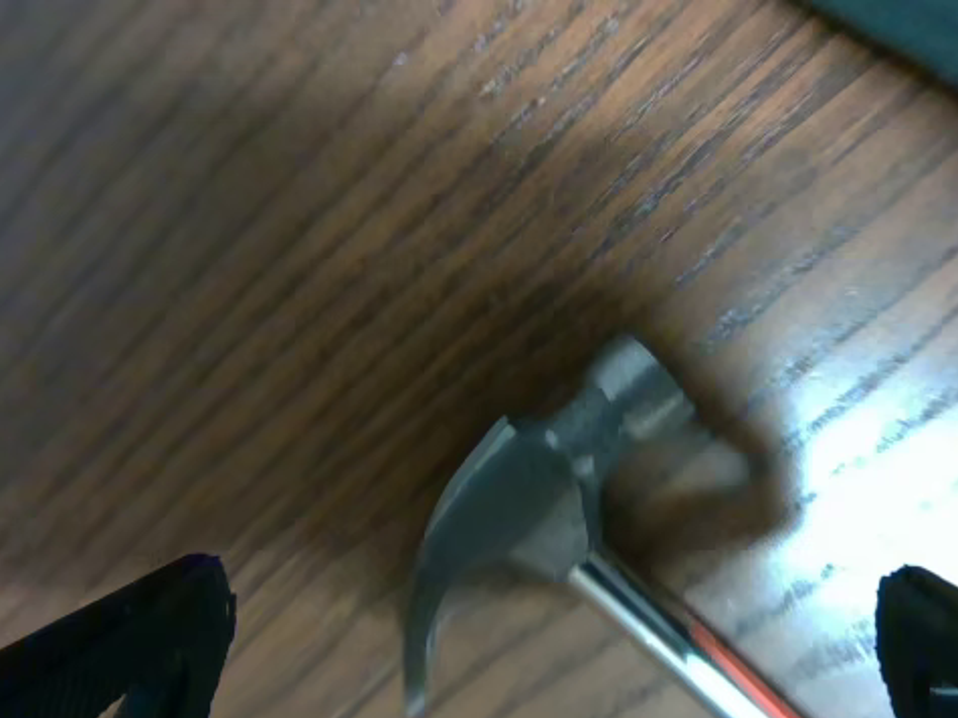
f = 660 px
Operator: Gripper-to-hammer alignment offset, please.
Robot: You'd go 6 millimetres to the left and 7 millimetres up.
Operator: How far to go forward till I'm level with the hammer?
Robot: That'd be 9 millimetres.
